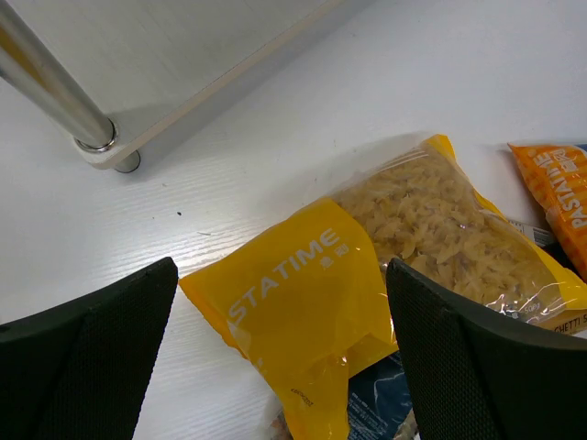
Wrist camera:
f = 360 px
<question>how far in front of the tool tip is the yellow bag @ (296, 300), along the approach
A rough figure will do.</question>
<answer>About 3 cm.</answer>
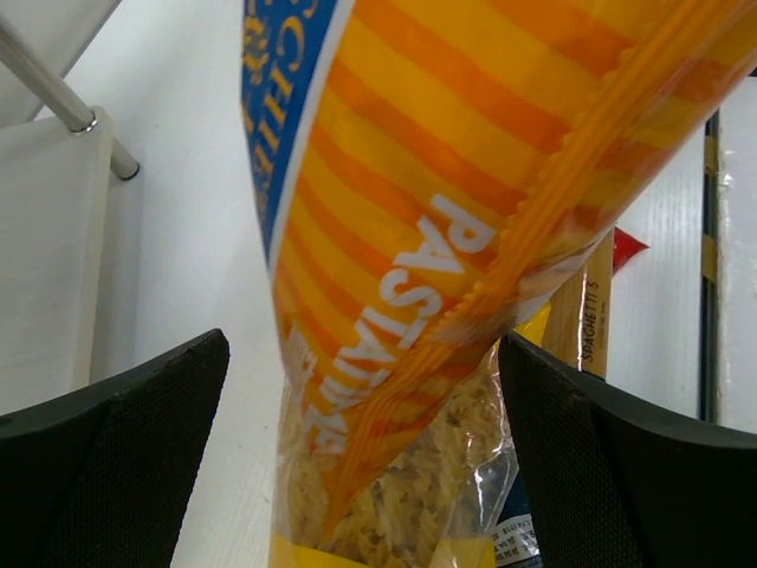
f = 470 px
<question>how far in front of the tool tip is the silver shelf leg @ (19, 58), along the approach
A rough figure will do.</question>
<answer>About 27 cm.</answer>
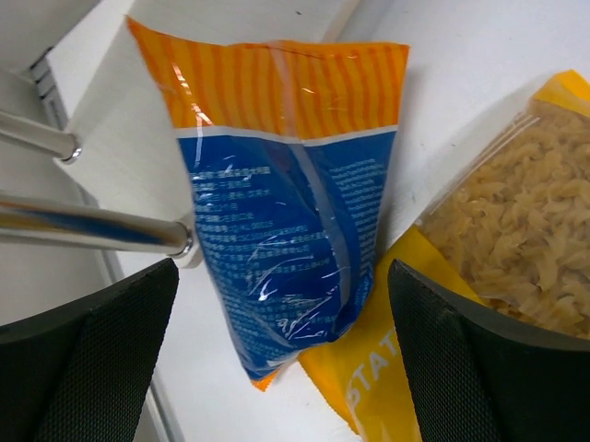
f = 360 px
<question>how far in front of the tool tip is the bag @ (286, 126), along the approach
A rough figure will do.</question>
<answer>About 10 cm.</answer>
